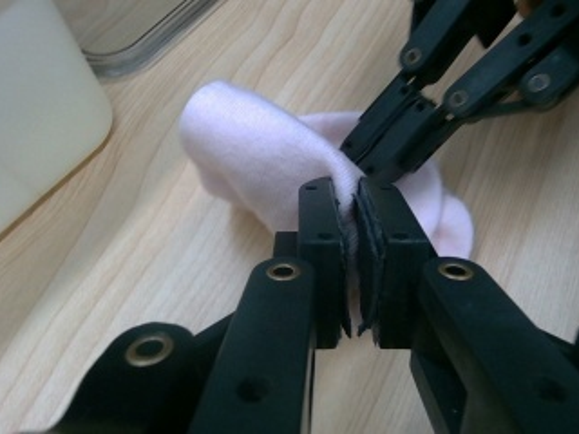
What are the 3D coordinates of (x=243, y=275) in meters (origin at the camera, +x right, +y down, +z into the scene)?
(-0.017, 0.023, 0.153)

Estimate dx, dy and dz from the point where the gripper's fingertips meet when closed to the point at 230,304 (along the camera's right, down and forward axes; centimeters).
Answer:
(-3.9, 3.1, 3.7)

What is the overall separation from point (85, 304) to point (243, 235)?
65mm

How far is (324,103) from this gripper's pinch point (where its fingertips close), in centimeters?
10.1

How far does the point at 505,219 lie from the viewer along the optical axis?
0.501 ft

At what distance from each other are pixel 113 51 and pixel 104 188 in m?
0.10

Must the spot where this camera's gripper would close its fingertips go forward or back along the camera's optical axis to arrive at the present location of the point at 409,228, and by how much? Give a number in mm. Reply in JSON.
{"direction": "back", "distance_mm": 35}

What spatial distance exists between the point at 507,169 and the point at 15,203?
207mm

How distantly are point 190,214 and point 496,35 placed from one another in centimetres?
14.4

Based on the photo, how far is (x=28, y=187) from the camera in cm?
16.9

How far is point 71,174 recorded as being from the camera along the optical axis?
18.7 centimetres

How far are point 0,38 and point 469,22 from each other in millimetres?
156

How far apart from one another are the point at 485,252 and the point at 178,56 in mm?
188

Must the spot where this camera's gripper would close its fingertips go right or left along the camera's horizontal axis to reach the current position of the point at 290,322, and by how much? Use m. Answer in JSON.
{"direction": "left", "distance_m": 0.018}

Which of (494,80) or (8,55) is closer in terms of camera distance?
(494,80)

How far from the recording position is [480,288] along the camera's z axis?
0.06m

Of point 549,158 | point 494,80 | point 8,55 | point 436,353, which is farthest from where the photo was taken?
point 549,158

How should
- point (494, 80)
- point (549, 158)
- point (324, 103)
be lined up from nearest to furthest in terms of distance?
point (494, 80) → point (549, 158) → point (324, 103)

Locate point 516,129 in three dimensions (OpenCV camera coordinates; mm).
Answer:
(105, -41, 174)

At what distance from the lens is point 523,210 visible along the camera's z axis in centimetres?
15.3

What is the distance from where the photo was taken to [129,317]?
150 millimetres

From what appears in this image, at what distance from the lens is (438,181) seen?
0.484ft

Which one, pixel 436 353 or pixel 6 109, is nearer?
pixel 436 353

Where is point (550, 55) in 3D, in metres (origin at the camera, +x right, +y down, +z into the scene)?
(0.072, -0.045, 0.103)

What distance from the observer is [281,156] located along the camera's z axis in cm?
9.6

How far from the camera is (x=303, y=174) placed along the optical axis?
0.10 m

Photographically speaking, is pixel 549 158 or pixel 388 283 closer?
pixel 388 283
